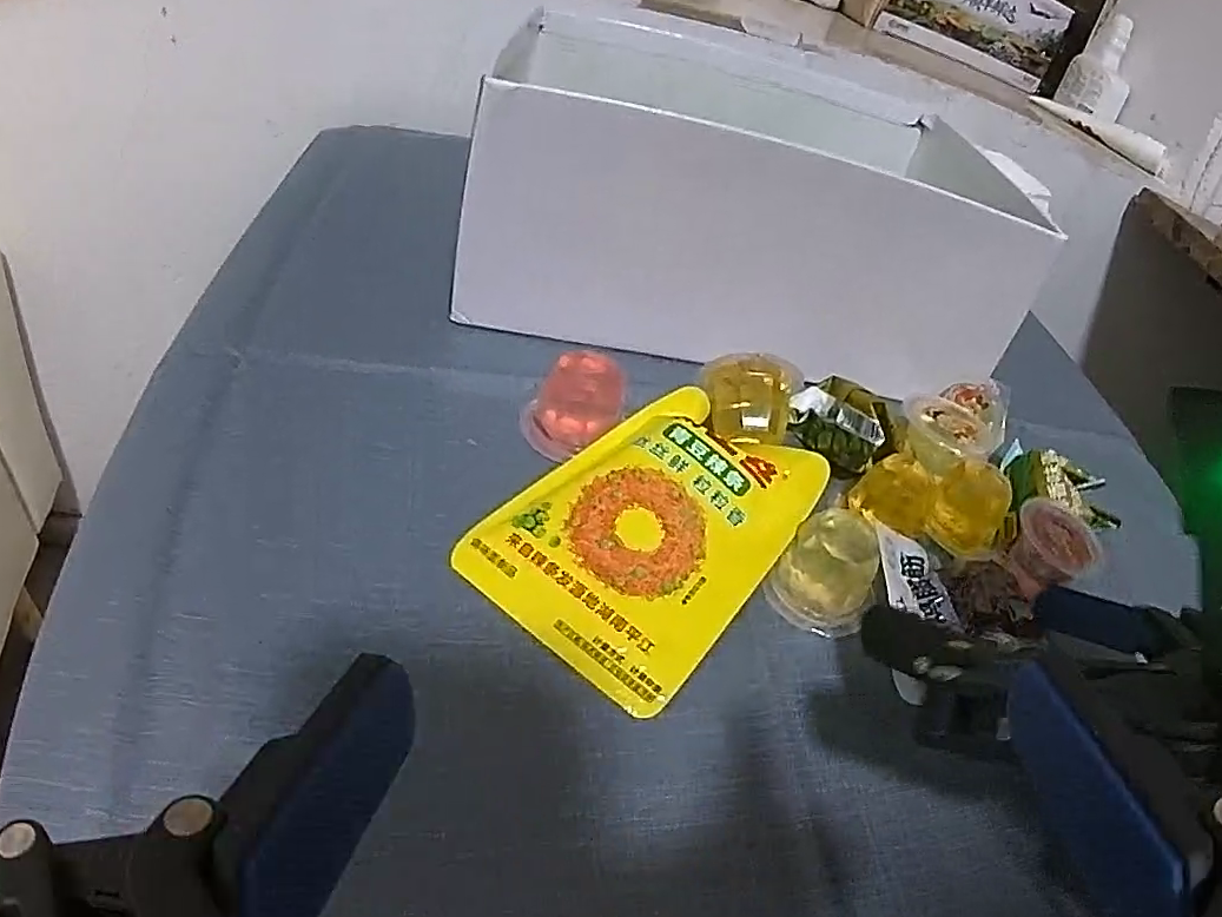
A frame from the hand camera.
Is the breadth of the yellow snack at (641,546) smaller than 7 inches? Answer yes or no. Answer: yes
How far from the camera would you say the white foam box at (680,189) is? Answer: 11.4 inches
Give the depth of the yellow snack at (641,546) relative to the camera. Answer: 9.6 inches
